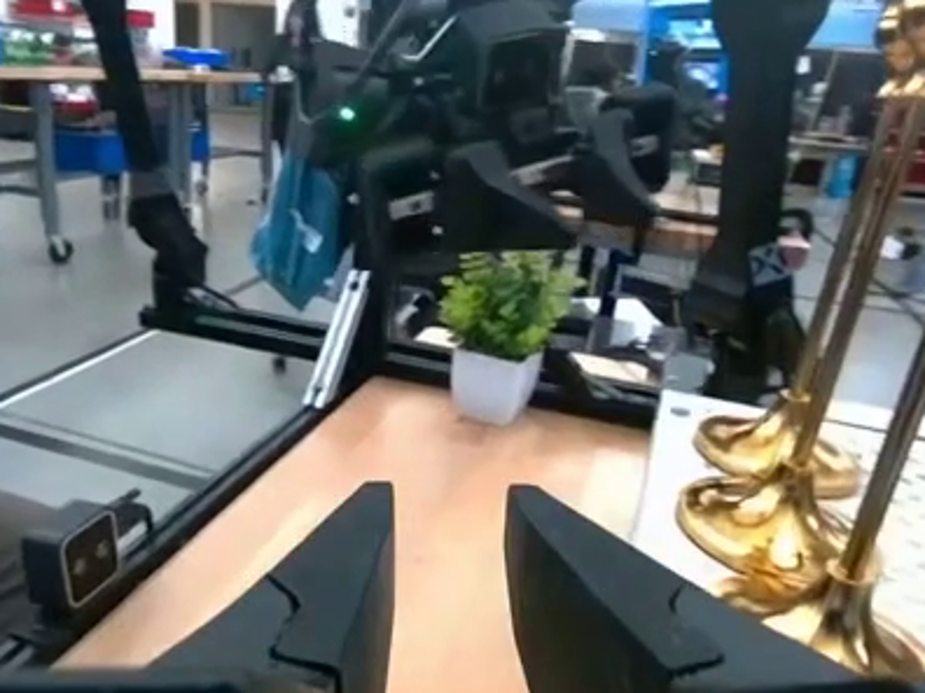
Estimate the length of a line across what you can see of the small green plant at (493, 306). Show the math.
Physical size ≈ 10.8 cm
Opposite edges: (442, 306), (566, 306)
Size in the image = 566 − 442 = 124 px
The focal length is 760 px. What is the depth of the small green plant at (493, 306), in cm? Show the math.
Depth = focal length × physical size / size in the image = 760 × 10.8 / 124 = 66.2 cm
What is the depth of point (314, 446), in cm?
64.0
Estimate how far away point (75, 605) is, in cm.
41.1
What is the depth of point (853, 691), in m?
0.039
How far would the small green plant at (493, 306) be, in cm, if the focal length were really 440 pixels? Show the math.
Depth = focal length × physical size / size in the image = 440 × 10.8 / 124 = 38.3 cm
